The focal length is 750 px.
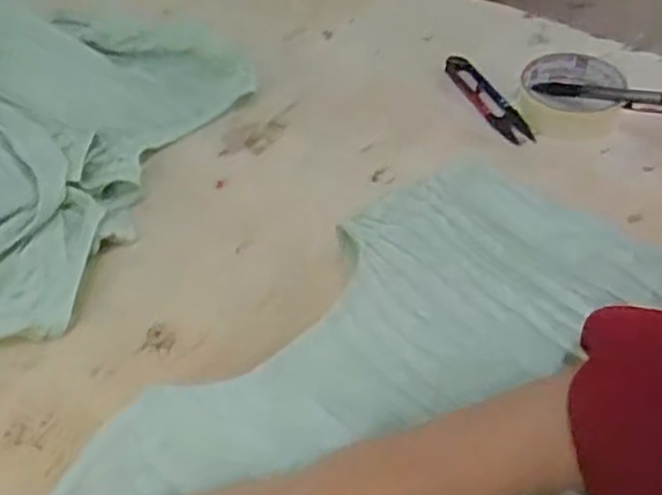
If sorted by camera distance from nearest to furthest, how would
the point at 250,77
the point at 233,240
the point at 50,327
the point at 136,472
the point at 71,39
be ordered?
the point at 136,472
the point at 50,327
the point at 233,240
the point at 250,77
the point at 71,39

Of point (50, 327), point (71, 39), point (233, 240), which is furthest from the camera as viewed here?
point (71, 39)

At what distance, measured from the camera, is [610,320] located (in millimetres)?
344

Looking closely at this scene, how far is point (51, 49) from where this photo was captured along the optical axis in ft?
2.150

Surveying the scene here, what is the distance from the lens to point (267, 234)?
1.674 ft

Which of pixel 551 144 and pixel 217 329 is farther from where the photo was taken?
pixel 551 144

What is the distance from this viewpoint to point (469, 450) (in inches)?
13.14

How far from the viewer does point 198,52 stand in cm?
62.9

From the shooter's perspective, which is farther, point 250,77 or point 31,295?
point 250,77

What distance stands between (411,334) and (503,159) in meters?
0.199

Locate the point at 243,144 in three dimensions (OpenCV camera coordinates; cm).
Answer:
(-6.0, -7.3, 57.2)

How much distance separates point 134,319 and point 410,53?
0.331m

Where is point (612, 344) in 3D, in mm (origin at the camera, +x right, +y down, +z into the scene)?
(129, 44, 328)

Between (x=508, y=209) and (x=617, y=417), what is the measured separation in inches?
7.46

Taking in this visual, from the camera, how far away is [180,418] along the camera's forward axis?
384 mm

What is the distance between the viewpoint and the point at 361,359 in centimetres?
39.8

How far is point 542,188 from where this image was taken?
519mm

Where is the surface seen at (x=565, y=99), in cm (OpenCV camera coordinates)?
(18.4, -11.6, 58.0)

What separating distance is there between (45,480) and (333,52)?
40.6 cm

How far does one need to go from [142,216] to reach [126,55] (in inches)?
7.31

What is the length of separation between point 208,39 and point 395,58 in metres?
0.150

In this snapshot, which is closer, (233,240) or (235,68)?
(233,240)

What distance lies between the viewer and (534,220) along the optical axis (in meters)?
0.467
